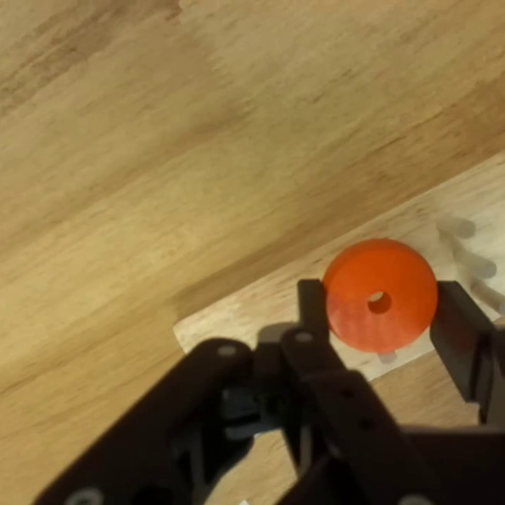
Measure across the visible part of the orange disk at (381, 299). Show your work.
True size: about 3.7 cm
Opposite edges: (343, 249), (414, 341)
Size in the image = sqrt((414 - 343)^2 + (341 - 249)^2) = 116 px
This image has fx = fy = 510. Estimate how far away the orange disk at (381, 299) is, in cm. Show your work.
Distance from the camera = focal length * true size / size in the image = 510 * 3.7 / 116 = 16.3 cm
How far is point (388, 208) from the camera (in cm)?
19.6
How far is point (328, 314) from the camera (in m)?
0.160
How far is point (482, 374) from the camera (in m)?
0.131
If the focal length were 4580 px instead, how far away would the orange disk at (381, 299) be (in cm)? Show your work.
Distance from the camera = focal length * true size / size in the image = 4580 * 3.7 / 116 = 146.1 cm
